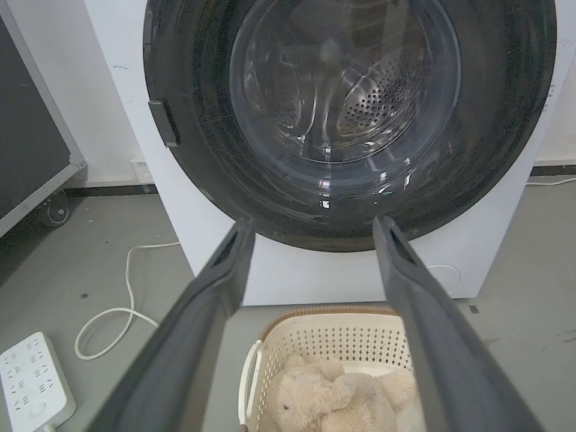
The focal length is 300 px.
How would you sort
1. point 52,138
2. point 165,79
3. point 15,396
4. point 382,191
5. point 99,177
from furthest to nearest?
1. point 99,177
2. point 52,138
3. point 15,396
4. point 382,191
5. point 165,79

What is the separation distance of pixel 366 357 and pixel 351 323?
90mm

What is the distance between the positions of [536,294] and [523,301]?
0.04 metres

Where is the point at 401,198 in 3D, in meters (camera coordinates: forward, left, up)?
(0.435, -0.173, 0.027)

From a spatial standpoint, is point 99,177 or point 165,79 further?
point 99,177

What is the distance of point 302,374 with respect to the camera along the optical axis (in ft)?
1.51

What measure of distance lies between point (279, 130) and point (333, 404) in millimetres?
402

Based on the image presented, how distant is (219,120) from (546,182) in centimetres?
115.1

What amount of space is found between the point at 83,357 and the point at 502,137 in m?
0.90

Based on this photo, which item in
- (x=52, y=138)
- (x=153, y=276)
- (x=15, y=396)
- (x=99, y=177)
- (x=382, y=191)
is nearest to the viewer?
(x=382, y=191)

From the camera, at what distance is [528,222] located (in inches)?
31.78

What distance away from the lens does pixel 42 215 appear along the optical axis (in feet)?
3.53

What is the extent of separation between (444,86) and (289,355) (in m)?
0.52

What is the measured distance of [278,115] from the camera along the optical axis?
43.9cm

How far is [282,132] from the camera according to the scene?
0.45 metres

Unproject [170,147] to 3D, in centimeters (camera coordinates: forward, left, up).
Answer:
(42.4, 16.3, 9.5)

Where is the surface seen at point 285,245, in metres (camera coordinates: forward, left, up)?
(0.557, 0.004, -0.055)

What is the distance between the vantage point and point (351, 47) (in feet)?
1.23

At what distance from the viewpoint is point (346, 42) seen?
370 mm

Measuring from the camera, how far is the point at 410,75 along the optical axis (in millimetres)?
386

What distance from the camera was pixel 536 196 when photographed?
89.6 centimetres

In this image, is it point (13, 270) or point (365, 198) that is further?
point (13, 270)

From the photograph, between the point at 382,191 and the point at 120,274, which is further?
the point at 120,274
